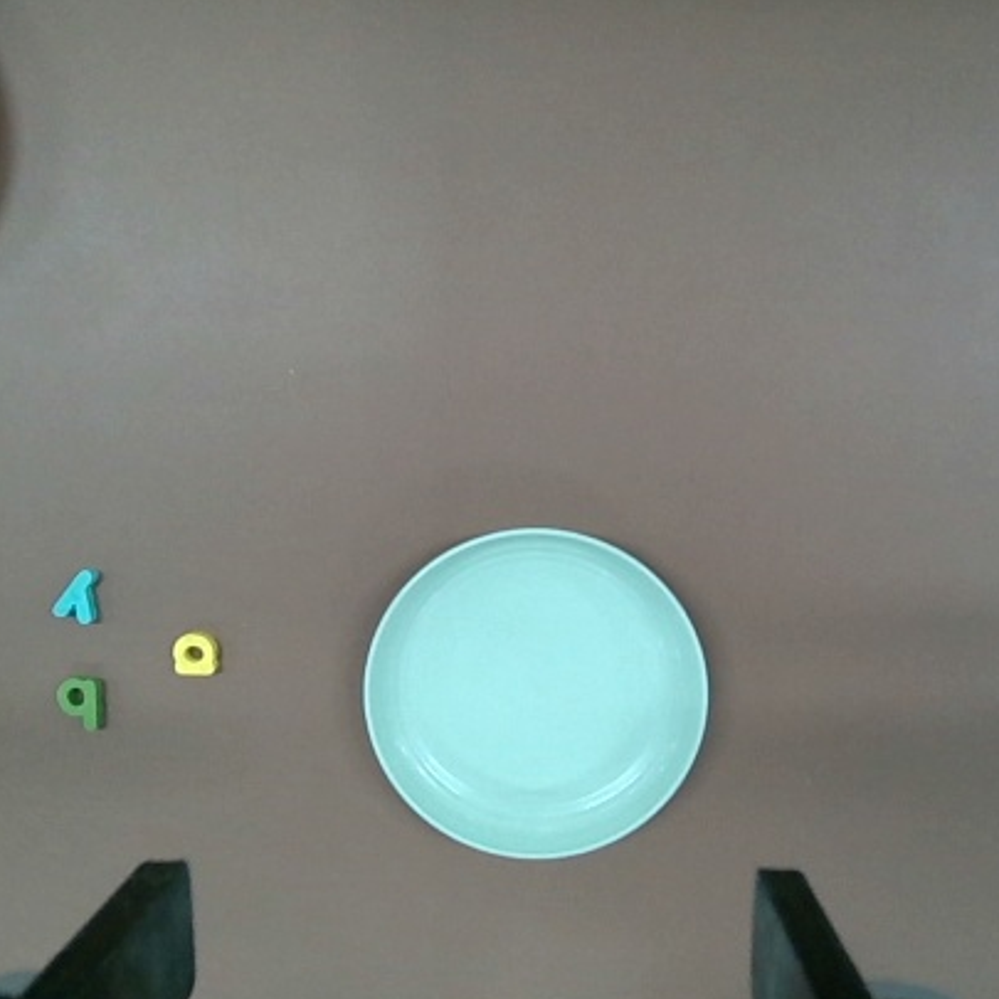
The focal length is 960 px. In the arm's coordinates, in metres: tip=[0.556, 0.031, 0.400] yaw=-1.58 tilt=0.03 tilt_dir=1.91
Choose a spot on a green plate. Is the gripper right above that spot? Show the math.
Green plate: at (534, 691)
Where the gripper would land: (539, 558)
Error right in the picture: about -0.004 m
Error up in the picture: about -0.081 m
Picture right, in the arm's axes = (cos(yaw), sin(yaw)) = (cos(-1.58), sin(-1.58)) = (-0.009, -1.000)
Picture up, in the arm's axes = (-sin(yaw), cos(yaw)) = (1.000, -0.009)
Move = error right * picture right + error up * picture up = -0.004 * (-0.009, -1.000) + (-0.081) * (1.000, -0.009) = (-0.081, 0.005) m
Target = tip + move = (0.556, 0.031) + (-0.081, 0.005) = (0.475, 0.036) m
Length of the move = sqrt((-0.081)^2 + 0.005^2) = 0.081 m
Lined up (within 0.02 m)? 0.081 >= 0.02, so no
